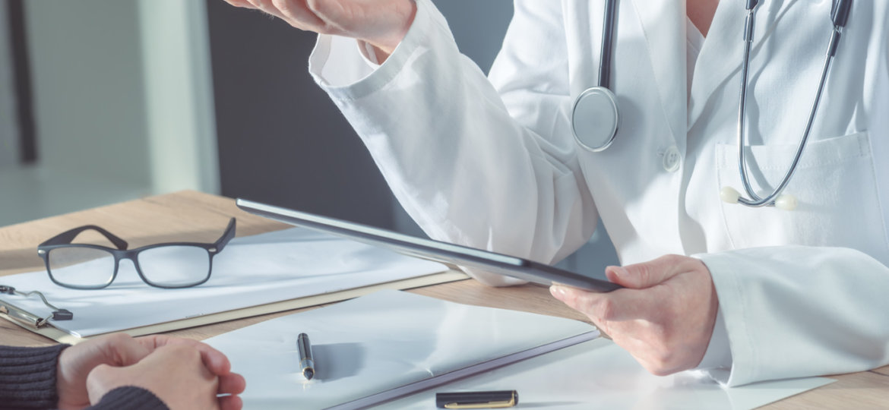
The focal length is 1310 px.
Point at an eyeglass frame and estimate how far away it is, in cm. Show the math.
Pixel: (126, 253)
Endpoints: (37, 253), (220, 251)
Size in pixels = √((220 - 37)² + (253 - 251)²) = 183 px
Real size ≈ 14.0 cm
Distance = focal length · real size / size in pixels = 1310 · 14.0 / 183 = 100.2 cm
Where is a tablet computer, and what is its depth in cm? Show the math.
Pixel: (430, 250)
Endpoints: (235, 201), (620, 287)
Size in pixels = √((620 - 235)² + (287 - 201)²) = 394 px
Real size ≈ 21.1 cm
Distance = focal length · real size / size in pixels = 1310 · 21.1 / 394 = 70.2 cm
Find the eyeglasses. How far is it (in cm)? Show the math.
Pixel: (144, 261)
Endpoints: (37, 253), (224, 247)
Size in pixels = √((224 - 37)² + (253 - 247)²) = 187 px
Real size ≈ 14.2 cm
Distance = focal length · real size / size in pixels = 1310 · 14.2 / 187 = 99.5 cm
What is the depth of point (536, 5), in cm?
106.6
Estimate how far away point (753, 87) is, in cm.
88.4
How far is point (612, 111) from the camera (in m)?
0.95
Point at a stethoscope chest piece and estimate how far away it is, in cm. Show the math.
Pixel: (595, 119)
Endpoints: (592, 151), (597, 87)
Size in pixels = √((597 - 592)² + (151 - 87)²) = 64 px
Real size ≈ 4.7 cm
Distance = focal length · real size / size in pixels = 1310 · 4.7 / 64 = 96.2 cm
